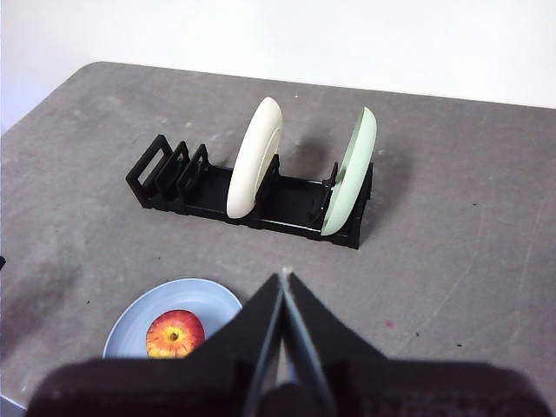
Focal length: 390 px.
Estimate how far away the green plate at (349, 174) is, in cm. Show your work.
Actual size ≈ 17.3 cm
Edge pixels: (328, 235), (374, 116)
Size in the image = √((374 − 328)² + (235 − 116)²) = 128 px
Distance from the camera = focal length × actual size / size in the image = 390 × 17.3 / 128 = 52.7 cm
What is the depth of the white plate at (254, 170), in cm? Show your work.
Actual size ≈ 18.3 cm
Edge pixels: (232, 218), (276, 102)
Size in the image = √((276 − 232)² + (218 − 102)²) = 124 px
Distance from the camera = focal length × actual size / size in the image = 390 × 18.3 / 124 = 57.6 cm
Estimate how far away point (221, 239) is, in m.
0.657
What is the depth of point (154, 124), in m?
0.870
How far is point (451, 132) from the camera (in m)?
0.756
